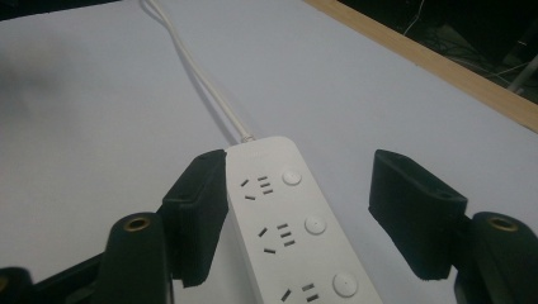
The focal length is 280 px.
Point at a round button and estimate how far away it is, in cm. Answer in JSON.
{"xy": [344, 283], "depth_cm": 16.8}
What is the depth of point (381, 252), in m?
0.215
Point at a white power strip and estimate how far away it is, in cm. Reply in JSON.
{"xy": [305, 269], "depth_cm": 17.3}
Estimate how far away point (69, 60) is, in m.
0.346
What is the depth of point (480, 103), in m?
0.345
